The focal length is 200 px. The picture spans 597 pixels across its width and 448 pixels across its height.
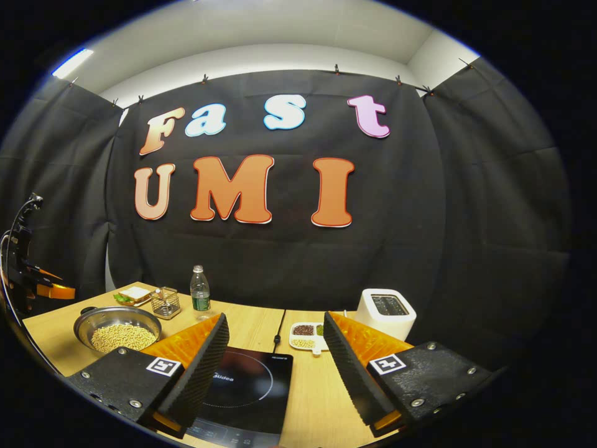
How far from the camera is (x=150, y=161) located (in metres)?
0.718

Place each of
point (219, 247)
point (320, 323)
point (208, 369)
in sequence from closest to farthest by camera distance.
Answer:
point (208, 369)
point (320, 323)
point (219, 247)

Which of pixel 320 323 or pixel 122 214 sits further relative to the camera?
pixel 122 214

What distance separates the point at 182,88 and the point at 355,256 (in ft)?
4.413

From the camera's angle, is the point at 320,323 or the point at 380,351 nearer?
the point at 380,351

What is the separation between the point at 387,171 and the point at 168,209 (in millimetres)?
910

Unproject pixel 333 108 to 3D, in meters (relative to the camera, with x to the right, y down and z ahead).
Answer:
(0.159, -0.537, 0.687)

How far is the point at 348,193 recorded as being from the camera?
0.695 metres

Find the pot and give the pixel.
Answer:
(119,328)

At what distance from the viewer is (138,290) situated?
0.566 m

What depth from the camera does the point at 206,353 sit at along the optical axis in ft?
0.265

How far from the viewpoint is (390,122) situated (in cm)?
67.8

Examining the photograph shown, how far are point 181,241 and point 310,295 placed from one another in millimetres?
586

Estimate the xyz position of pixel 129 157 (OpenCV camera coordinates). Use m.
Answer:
(-0.891, -0.427, 0.725)

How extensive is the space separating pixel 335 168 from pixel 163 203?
72.5cm

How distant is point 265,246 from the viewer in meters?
0.720

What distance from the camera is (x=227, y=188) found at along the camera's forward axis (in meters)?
0.704

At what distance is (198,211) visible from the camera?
713mm
